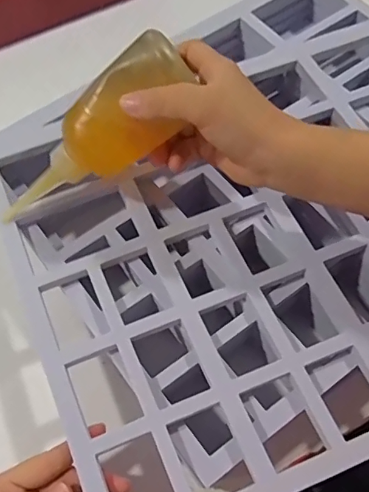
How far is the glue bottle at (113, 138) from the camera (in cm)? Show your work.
Opposite edges: (176, 48), (4, 221)
Actual span ≈ 17.9 cm
Span in pixels = sqrt((176 - 4)^2 + (221 - 48)^2) = 244 px
Focal length ≈ 480 px
Distance = focal length * actual span / span in pixels = 480 * 17.9 / 244 = 35.2 cm
